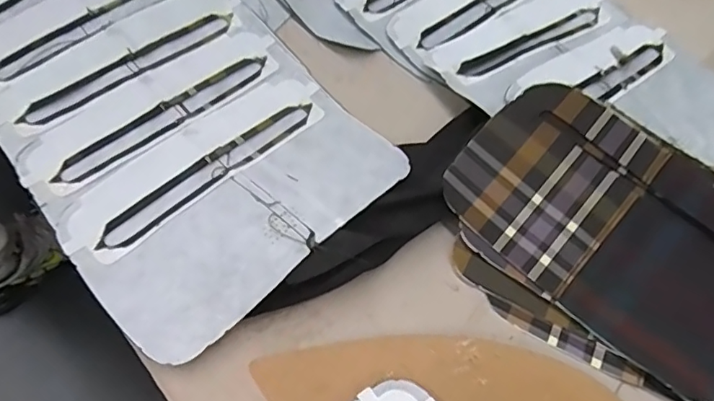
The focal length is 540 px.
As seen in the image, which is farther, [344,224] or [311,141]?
[311,141]

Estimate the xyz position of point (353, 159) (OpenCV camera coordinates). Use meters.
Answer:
(-0.002, -0.026, 0.349)

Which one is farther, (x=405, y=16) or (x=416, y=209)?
(x=405, y=16)

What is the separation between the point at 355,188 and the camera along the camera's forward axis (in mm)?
331

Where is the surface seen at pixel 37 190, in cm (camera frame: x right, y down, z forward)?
(-19.7, -0.6, 33.1)

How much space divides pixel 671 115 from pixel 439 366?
0.26m

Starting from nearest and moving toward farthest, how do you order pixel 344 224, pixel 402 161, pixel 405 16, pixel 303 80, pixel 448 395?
pixel 448 395 < pixel 344 224 < pixel 402 161 < pixel 303 80 < pixel 405 16

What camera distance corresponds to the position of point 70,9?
1.298 ft

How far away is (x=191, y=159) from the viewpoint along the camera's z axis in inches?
13.66

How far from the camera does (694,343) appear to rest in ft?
0.98

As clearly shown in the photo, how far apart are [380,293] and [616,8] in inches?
12.98

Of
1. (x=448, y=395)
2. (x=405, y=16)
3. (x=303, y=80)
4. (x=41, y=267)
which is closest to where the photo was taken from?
(x=448, y=395)

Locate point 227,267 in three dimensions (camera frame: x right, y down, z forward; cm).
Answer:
(-7.4, 3.8, 30.5)

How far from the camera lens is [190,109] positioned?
1.224ft

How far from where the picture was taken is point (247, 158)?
0.35 m

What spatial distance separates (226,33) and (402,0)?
147 millimetres

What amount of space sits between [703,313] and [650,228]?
2.15 inches

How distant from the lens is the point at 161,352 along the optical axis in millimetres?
279

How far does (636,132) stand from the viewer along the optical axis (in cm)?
35.4

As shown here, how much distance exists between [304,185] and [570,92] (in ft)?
0.62

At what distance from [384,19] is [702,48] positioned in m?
0.26

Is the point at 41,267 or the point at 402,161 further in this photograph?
the point at 41,267

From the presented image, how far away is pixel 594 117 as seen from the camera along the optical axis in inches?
13.86
